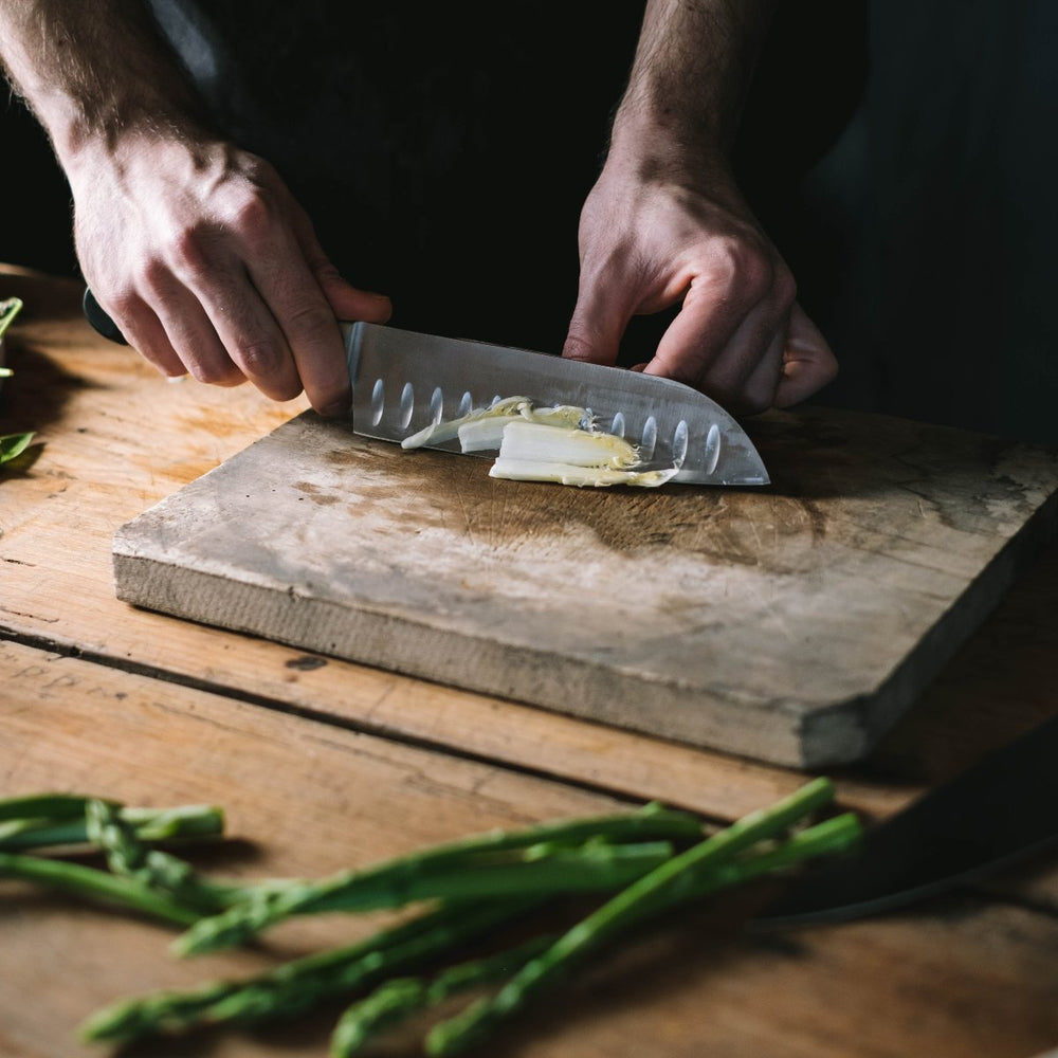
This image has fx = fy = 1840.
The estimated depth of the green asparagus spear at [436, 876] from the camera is 0.55 m.
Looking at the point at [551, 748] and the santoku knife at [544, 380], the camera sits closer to the point at [551, 748].
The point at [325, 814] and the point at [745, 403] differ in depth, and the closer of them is the point at [325, 814].
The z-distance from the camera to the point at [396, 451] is 0.79 m.
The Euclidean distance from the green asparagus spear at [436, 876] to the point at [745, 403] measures 0.33 m.
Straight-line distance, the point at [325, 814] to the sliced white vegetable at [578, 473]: 0.21 m.
